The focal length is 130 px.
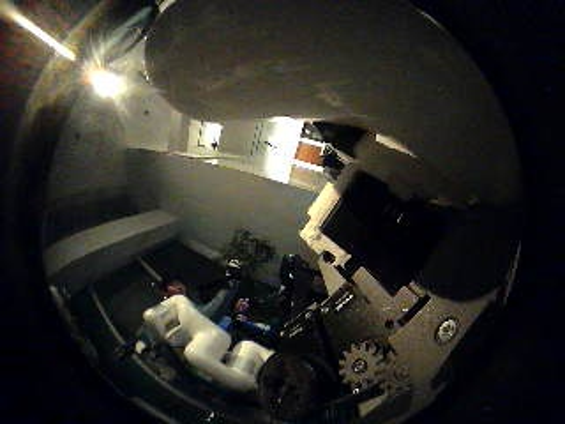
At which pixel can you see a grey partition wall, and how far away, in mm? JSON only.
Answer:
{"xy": [221, 195], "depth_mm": 2144}

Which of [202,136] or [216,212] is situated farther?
[202,136]

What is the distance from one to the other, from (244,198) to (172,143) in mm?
2322

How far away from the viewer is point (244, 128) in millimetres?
3645

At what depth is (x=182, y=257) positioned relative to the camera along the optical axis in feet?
7.634

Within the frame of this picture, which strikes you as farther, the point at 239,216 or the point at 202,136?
the point at 202,136

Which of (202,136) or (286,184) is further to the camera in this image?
(202,136)

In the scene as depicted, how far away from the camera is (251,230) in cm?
220.2

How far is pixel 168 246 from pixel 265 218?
2.442 metres

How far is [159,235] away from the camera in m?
2.150

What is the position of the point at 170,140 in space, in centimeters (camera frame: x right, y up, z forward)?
(-253.6, 157.7, 228.0)

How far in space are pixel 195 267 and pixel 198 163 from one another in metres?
1.989

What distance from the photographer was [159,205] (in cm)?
269.0

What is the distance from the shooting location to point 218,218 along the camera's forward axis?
7.546 feet

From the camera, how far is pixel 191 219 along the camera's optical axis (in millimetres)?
2499

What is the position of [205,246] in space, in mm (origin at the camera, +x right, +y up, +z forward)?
(-1633, -813, 2619)

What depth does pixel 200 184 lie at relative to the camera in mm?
2190

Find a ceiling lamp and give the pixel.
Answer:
[106,82]

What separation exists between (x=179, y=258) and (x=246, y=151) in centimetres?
344.3
